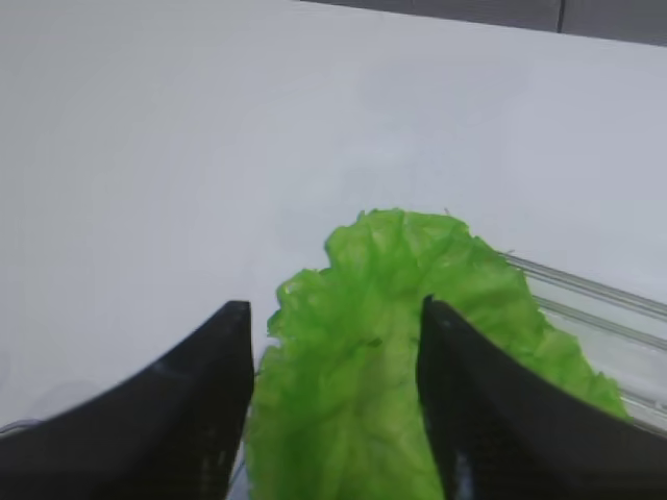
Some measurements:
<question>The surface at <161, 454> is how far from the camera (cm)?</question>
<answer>around 6.3 centimetres</answer>
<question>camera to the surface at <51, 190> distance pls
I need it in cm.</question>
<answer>around 35.0 centimetres</answer>
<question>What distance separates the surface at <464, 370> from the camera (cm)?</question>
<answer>around 8.5 centimetres</answer>
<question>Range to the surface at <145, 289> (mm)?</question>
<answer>around 290 millimetres</answer>
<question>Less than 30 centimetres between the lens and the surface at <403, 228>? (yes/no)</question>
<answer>yes</answer>
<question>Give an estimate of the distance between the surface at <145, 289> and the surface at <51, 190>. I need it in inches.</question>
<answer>around 4.8 inches</answer>
